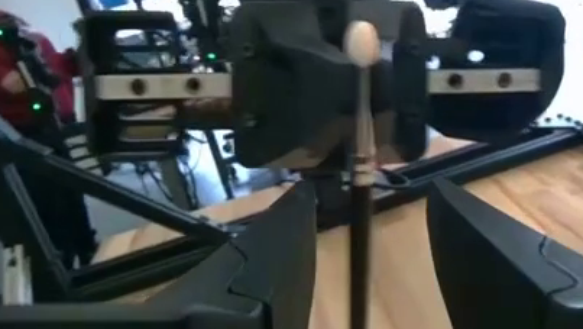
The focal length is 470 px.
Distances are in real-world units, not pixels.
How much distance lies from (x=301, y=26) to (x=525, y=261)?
0.11 meters

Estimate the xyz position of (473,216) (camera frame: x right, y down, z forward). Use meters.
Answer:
(0.033, 0.009, 0.083)

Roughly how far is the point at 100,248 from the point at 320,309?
0.42m

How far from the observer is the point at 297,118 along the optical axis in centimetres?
13.8

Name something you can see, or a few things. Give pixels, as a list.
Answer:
- makeup brush [360, 231]

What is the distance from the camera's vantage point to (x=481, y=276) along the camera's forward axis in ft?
0.25

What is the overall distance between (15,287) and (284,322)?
59.0cm

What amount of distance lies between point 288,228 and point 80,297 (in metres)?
0.61

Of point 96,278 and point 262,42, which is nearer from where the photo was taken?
point 262,42

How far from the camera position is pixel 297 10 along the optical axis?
0.15 metres

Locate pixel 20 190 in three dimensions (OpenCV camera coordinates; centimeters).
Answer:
(-30.4, 2.8, 56.8)

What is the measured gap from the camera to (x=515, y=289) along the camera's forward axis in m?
0.07

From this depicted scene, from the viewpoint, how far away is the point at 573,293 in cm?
5.8

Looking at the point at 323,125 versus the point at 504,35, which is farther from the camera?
the point at 504,35

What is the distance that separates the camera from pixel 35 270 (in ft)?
1.94

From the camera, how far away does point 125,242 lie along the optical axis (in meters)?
0.75

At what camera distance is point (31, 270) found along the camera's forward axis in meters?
0.59

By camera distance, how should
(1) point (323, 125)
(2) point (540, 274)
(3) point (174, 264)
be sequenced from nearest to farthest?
(2) point (540, 274) → (1) point (323, 125) → (3) point (174, 264)
